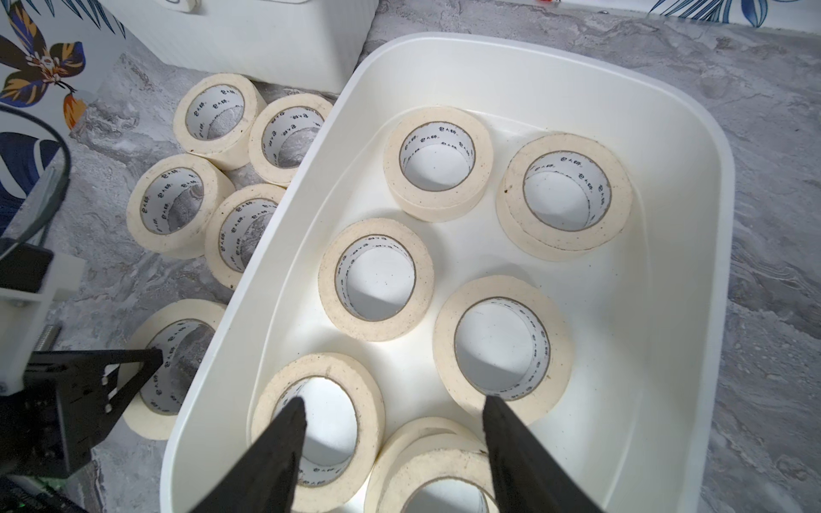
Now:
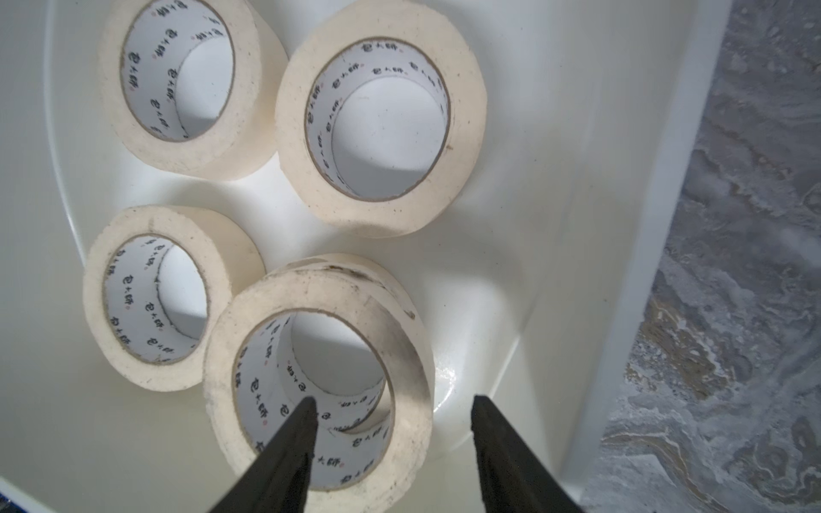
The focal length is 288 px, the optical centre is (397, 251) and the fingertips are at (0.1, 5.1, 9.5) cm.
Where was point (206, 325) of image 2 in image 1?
[351, 460]
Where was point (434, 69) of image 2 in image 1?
[540, 325]
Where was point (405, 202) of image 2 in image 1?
[515, 405]
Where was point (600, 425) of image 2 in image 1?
out of view
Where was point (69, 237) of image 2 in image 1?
[258, 360]
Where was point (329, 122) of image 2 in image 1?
[458, 327]
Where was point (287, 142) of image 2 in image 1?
[441, 343]
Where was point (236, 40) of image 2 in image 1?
[419, 272]
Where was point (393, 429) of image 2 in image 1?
out of view
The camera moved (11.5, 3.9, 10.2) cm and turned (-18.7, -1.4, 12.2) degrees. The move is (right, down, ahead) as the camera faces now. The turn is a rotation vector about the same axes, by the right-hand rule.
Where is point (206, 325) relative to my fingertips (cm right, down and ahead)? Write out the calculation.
Same point in image 1: (351, 460)
Lens distortion: small
With the camera's turn undone = (351, 460) rotated by (18.7, 1.4, -12.2) degrees = (394, 344)
Shift in x = 394 - 206 = 188 px
Pixels from centre = 394 - 397 = -3 px
Depth = (focal length * move right - pixels from centre * move ahead) / shift = (288 * 11.5 - (-3) * 10.2) / 188 = (3312 - (-30.6)) / 188 = 3342.6 / 188 = 17.8 cm
Right of the camera ~ -11.8 cm
Down from the camera ~ 4.3 cm
From the fingertips = (right, down, depth) - fingertips = (-11.8, 4.3, 17.8) - (0.1, 5.1, 9.5) = (-11.9, -0.8, 8.3) cm
Would the fingertips close on that exact spot? no
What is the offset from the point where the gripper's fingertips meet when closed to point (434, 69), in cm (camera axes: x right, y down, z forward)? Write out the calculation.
Same point in image 1: (540, 325)
Lens distortion: small, but non-square pixels can throw off triangulation
Depth ~ 15.0 cm
Right of the camera ~ 1.9 cm
Down from the camera ~ -8.8 cm
From the fingertips = (right, down, depth) - fingertips = (1.9, -8.8, 15.0) - (0.1, 5.1, 9.5) = (1.8, -13.9, 5.5) cm
Would the fingertips close on that exact spot? no
